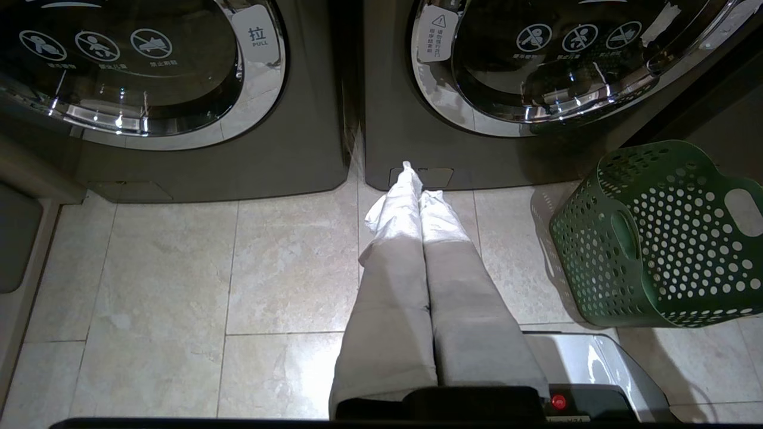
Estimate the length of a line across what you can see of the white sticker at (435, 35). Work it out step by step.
Physical size: about 5.4 cm
Edges: (418, 32), (452, 39)
Apparent size = sqrt((452 - 418)^2 + (39 - 32)^2) = 35 px
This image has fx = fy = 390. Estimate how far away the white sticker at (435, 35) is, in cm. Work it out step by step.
Depth = focal length * physical size / apparent size = 390 * 5.4 / 35 = 60.2 cm
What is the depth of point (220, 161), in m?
0.903
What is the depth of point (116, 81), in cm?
65.0
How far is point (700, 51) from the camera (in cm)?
66.4
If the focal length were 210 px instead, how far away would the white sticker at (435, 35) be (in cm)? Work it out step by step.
Depth = focal length * physical size / apparent size = 210 * 5.4 / 35 = 32.4 cm
